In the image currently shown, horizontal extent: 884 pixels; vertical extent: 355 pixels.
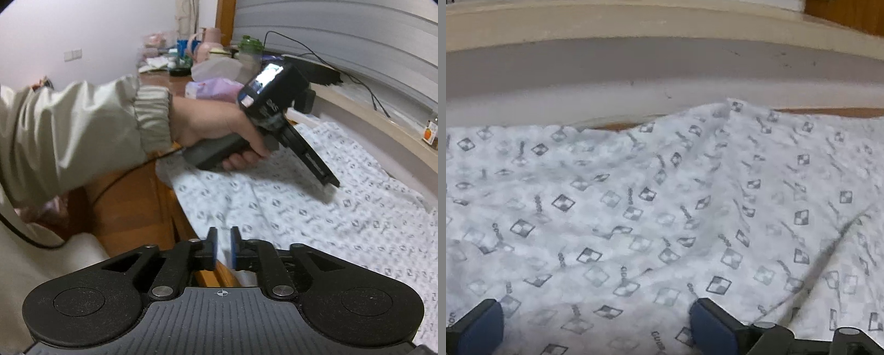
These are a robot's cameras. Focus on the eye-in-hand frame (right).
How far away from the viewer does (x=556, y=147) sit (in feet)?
0.851

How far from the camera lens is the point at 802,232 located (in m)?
0.206

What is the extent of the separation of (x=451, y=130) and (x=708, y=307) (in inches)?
8.23

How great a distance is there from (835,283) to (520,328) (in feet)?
0.457

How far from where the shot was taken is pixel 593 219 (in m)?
0.201

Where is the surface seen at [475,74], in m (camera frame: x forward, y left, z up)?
(0.265, 0.140, 0.082)

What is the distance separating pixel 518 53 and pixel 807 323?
264 mm

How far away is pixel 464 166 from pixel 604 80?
0.143m

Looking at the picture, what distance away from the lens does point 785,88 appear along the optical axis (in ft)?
1.401

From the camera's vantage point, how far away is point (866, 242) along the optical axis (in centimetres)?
19.5

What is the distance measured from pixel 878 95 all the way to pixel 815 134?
289mm

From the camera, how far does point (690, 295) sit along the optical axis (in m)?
0.162

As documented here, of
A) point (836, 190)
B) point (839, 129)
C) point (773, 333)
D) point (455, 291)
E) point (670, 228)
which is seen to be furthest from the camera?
point (839, 129)

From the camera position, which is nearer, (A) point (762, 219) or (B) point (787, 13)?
(A) point (762, 219)

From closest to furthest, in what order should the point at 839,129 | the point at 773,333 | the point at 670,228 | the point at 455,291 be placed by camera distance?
1. the point at 773,333
2. the point at 455,291
3. the point at 670,228
4. the point at 839,129

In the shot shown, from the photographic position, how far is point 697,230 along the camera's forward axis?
202 mm

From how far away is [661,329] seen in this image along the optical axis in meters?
0.145

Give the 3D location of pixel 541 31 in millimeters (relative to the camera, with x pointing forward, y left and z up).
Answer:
(235, 77, 97)

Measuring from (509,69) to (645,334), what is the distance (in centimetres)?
22.8

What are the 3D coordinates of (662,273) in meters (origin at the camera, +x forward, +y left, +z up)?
(0.172, 0.000, -0.043)

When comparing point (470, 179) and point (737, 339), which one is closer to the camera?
point (737, 339)

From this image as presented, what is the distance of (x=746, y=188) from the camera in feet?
0.779

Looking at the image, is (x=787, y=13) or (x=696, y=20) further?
(x=787, y=13)
